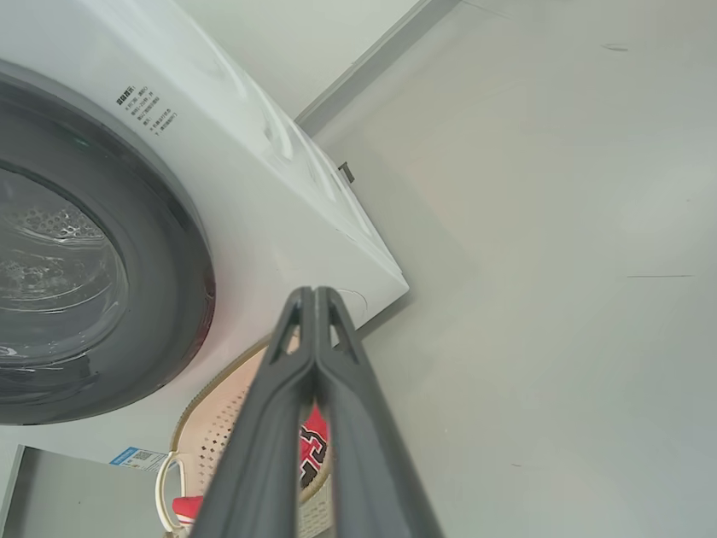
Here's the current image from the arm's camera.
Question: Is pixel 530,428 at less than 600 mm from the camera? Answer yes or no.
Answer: Yes

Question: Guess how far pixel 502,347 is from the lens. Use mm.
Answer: 512 mm

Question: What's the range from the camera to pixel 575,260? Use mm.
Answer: 517 mm

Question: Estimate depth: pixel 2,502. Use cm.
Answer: 87.2 cm

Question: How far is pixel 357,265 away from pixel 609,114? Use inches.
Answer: 15.3 in

